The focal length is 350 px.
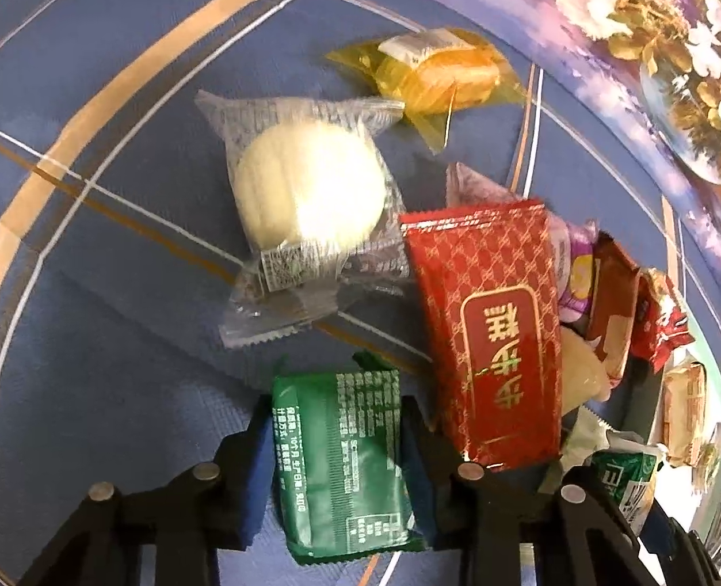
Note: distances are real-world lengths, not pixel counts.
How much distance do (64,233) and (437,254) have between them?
6.35 inches

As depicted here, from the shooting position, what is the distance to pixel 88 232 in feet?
0.395

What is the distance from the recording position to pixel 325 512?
9.6 cm

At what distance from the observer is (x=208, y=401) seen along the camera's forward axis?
12.1cm

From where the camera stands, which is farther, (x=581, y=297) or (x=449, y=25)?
(x=449, y=25)

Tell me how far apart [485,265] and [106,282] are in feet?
0.496

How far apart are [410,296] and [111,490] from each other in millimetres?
133

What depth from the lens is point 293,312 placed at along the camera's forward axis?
127 millimetres

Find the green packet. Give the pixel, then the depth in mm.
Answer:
[344, 458], 100 mm

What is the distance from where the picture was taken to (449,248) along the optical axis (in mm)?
126

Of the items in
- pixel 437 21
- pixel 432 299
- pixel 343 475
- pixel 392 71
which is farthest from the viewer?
pixel 437 21

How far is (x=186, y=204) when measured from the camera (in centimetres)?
13.6

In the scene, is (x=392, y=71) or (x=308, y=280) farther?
(x=392, y=71)

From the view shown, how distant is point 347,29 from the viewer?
19.2cm

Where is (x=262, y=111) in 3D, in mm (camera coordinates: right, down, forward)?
(-34, -66, 112)

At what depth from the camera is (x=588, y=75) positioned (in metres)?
0.231

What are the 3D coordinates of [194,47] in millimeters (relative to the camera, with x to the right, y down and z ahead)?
(-95, -150, 157)

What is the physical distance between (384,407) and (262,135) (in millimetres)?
101
